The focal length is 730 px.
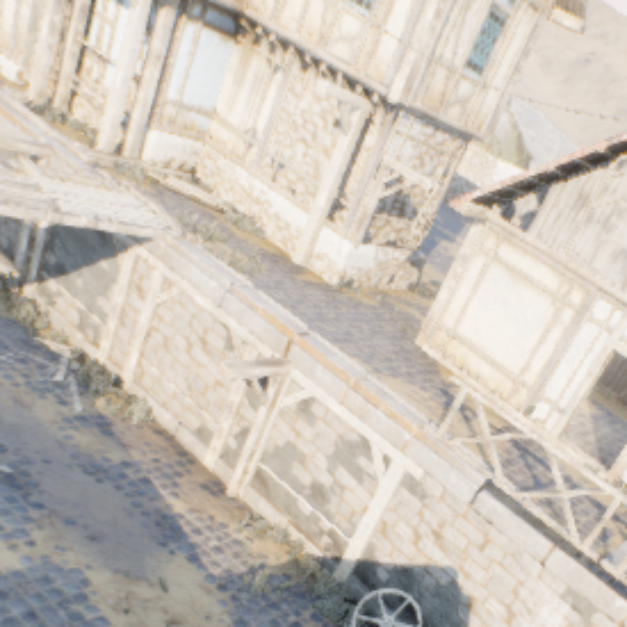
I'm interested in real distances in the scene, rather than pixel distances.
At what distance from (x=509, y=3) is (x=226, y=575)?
42.6 feet

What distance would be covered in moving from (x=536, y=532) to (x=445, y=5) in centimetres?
1030

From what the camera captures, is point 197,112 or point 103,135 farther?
point 197,112

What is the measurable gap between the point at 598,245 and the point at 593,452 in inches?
165

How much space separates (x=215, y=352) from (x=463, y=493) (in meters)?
5.80

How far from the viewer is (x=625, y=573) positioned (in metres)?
9.94

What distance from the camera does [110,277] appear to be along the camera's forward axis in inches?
643

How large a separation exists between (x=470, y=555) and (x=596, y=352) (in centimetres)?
478

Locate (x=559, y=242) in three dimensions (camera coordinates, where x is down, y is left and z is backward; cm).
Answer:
(-126, -462, -1360)

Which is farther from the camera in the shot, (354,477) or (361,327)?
(361,327)

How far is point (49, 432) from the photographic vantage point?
45.4 ft

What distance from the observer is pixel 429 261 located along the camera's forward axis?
2380 cm

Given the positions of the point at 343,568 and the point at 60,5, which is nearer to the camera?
the point at 343,568

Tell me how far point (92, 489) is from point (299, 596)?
3934mm

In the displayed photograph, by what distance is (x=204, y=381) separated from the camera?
48.2ft

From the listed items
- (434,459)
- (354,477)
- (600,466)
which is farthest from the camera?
(600,466)

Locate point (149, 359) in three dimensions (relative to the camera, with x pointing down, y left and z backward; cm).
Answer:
(108, 322, -1567)

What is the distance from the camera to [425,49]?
608 inches

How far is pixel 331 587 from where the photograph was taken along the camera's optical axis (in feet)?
40.3

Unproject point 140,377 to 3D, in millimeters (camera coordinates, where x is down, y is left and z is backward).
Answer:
(1463, 3463, -15879)

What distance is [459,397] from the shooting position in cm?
1118

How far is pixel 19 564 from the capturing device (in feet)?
34.9

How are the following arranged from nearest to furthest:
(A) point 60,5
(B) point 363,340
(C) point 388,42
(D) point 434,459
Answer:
(D) point 434,459, (B) point 363,340, (C) point 388,42, (A) point 60,5
